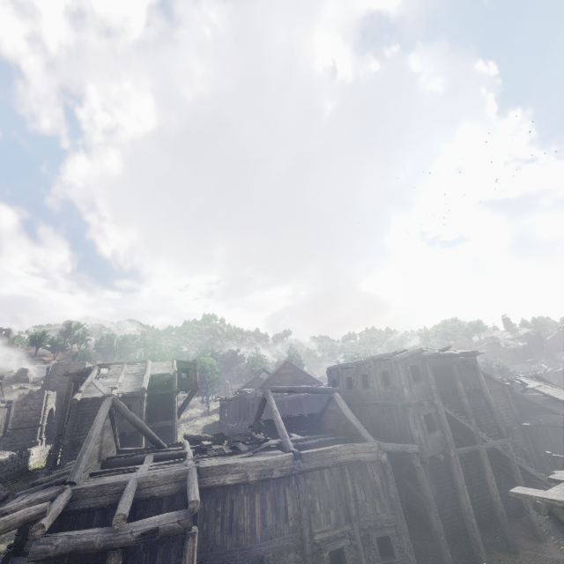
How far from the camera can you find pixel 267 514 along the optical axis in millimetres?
12125

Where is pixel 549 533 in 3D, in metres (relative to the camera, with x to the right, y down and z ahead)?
(5.76, 5.42, 6.07)

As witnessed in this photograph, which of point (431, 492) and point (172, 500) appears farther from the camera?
point (431, 492)

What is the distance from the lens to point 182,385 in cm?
2958

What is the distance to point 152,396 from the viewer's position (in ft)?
92.4

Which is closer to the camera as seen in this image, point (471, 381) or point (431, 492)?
point (431, 492)

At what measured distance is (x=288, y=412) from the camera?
1245 inches

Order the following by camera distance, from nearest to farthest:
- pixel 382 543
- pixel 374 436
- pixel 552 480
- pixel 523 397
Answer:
pixel 552 480
pixel 382 543
pixel 374 436
pixel 523 397

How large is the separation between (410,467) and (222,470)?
1097cm

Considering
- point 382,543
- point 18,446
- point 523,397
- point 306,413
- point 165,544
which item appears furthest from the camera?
point 18,446

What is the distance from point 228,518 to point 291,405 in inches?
827

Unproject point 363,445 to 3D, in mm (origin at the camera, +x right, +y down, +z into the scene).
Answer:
(4194, 8410, 14508)

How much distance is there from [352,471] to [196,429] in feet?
96.5

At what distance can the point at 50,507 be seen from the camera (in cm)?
911

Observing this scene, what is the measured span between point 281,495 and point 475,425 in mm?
13013

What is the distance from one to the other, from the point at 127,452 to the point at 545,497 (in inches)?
833

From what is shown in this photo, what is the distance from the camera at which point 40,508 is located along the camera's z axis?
879 centimetres

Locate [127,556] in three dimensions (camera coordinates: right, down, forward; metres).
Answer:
(-5.66, 10.04, 10.31)

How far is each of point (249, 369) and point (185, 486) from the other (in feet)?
160

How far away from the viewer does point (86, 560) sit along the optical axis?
9992 millimetres

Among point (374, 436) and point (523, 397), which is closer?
point (374, 436)

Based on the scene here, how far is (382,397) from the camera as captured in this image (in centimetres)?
1864

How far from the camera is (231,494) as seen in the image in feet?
39.5
